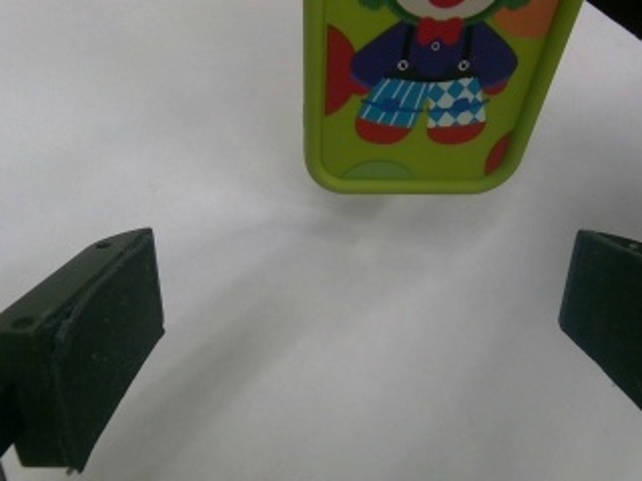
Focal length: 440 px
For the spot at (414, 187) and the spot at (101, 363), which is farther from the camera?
spot at (414, 187)
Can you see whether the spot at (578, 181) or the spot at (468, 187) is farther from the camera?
spot at (578, 181)
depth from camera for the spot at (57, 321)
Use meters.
0.061
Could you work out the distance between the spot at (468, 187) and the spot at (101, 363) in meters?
0.127
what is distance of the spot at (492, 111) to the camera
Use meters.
0.138
